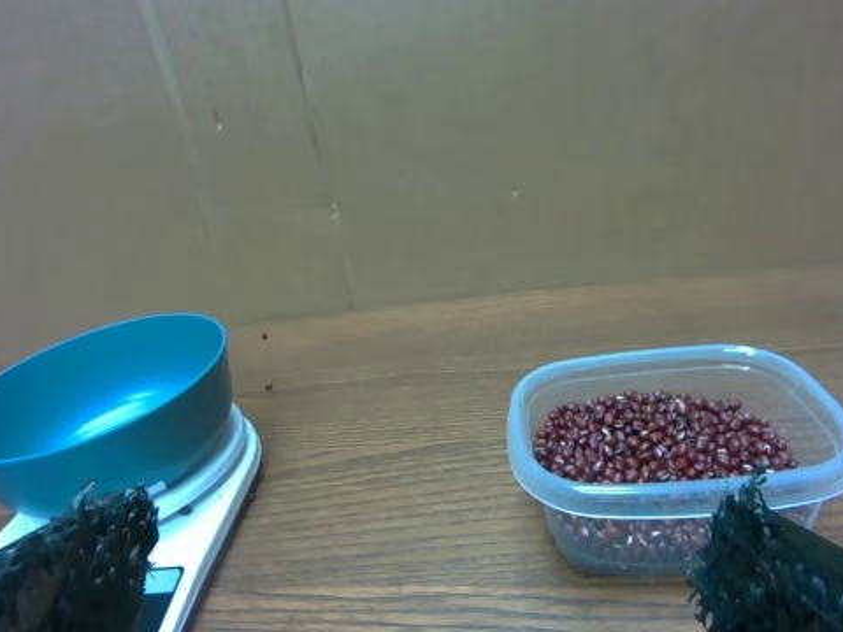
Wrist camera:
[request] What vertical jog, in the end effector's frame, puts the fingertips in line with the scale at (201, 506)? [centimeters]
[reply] Down: 18.5 cm.
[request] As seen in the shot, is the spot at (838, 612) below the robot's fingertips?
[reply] Yes.
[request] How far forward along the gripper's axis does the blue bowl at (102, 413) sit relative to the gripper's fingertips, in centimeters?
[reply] 28.2 cm.
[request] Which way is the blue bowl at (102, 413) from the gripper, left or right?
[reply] Left.
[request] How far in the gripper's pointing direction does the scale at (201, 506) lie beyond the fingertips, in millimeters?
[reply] 198 mm.
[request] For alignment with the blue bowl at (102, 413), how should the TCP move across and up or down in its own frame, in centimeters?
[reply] Left: 25.2 cm and down: 17.4 cm.
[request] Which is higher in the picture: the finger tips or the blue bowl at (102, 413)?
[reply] The blue bowl at (102, 413).
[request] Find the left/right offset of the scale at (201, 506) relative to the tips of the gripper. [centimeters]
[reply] Left: 14.8 cm.
